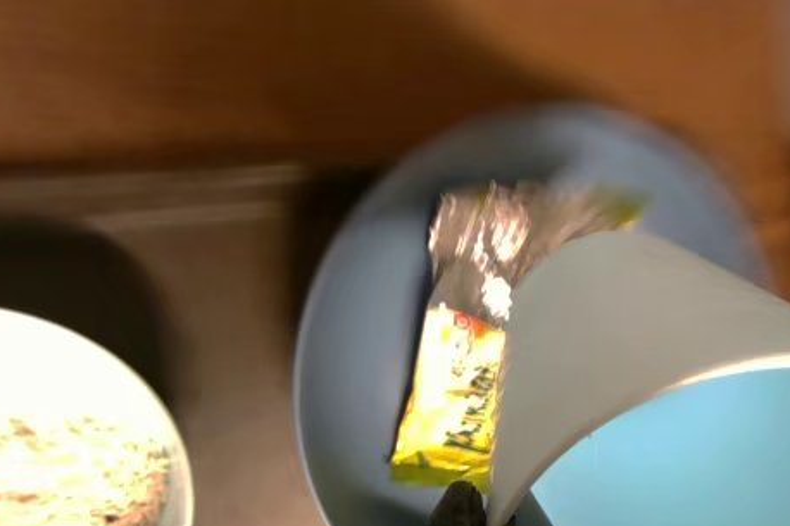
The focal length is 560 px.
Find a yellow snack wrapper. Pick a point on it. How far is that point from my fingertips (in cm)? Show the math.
Where the fingertips would meet: at (475, 510), depth: about 9.5 cm
Yellow snack wrapper: at (445, 433), depth: about 23.7 cm
Forward = object depth - fingertip depth = 23.7 - 9.5 = 14.2 cm
Right of the fingertips: about -1.4 cm
Down from the fingertips: about 1.8 cm
Distance = sqrt(forward^2 + right^2 + down^2) = sqrt(14.2^2 + (-1.4)^2 + 1.8^2) = 14.4 cm
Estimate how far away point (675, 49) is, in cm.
29.9
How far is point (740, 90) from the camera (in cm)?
31.7
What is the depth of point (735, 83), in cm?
31.6
